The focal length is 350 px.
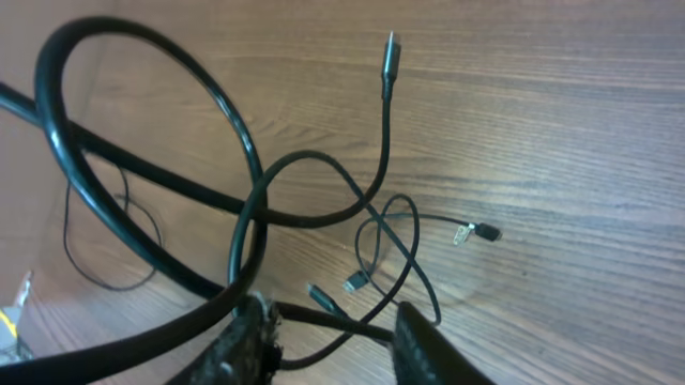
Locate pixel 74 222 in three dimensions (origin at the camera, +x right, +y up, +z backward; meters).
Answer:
(-0.523, -0.064, -0.679)

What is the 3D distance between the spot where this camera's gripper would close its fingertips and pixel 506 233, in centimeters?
27.3

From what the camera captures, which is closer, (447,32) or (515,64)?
(515,64)

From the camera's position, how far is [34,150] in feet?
2.234

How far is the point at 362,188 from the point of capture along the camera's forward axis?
0.395 m

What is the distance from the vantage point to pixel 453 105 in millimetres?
362

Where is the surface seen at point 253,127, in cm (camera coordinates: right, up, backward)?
(-12.2, 8.9, -49.0)

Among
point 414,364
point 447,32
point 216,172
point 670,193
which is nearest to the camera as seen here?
point 414,364

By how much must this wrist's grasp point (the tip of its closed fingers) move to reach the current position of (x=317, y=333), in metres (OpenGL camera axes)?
(-0.025, -0.127, -0.300)

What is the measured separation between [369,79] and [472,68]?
116mm

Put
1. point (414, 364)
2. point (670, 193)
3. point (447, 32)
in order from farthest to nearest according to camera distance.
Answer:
1. point (447, 32)
2. point (670, 193)
3. point (414, 364)

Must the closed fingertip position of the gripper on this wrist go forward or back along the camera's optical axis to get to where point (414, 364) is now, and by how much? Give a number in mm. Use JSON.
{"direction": "back", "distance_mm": 24}

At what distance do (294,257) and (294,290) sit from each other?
39 mm

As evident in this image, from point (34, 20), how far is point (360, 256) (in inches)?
29.07

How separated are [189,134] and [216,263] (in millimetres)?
215

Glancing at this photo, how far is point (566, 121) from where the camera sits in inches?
12.24

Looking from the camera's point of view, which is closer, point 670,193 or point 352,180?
point 670,193

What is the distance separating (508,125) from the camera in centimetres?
33.3

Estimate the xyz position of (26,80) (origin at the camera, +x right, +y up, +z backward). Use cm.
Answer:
(-58.4, 20.5, -64.2)

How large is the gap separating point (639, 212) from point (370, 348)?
0.270 m

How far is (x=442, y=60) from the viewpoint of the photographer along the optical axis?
37.4cm

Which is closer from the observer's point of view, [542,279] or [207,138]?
[542,279]

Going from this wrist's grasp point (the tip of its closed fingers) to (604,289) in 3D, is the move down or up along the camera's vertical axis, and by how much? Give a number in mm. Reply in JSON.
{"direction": "down", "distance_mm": 46}

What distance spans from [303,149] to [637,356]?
0.374 meters

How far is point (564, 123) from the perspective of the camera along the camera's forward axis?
31.1cm

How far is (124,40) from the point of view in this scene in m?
0.696

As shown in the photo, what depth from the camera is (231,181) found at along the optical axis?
0.494m
